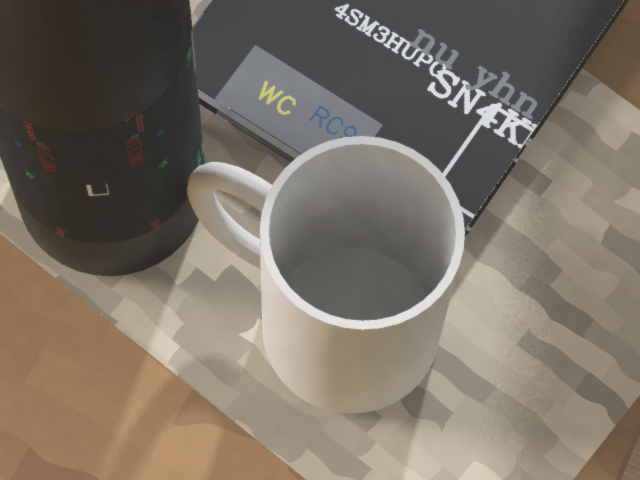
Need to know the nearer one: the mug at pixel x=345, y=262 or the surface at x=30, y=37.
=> The surface at x=30, y=37
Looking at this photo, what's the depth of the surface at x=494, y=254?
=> 811 millimeters
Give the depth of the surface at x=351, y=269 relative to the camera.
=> 803 millimeters
